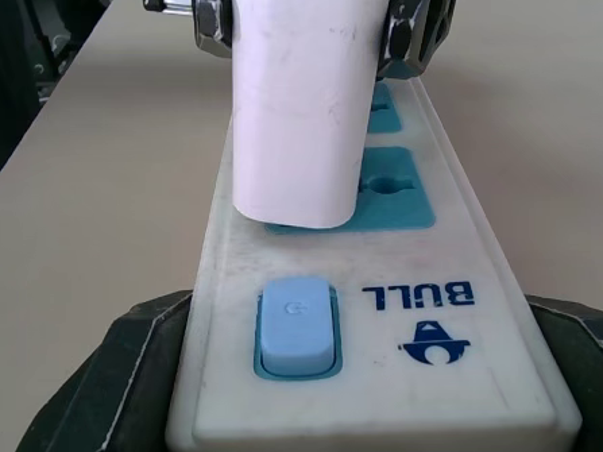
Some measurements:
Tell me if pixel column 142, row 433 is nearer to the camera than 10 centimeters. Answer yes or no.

Yes

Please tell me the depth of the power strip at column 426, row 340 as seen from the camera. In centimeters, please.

7.6 centimeters

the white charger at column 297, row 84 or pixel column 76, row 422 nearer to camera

Pixel column 76, row 422

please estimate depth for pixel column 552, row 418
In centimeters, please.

6.4 centimeters

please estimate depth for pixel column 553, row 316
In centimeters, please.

7.8 centimeters

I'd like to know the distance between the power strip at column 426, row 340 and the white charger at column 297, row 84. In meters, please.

0.042 meters

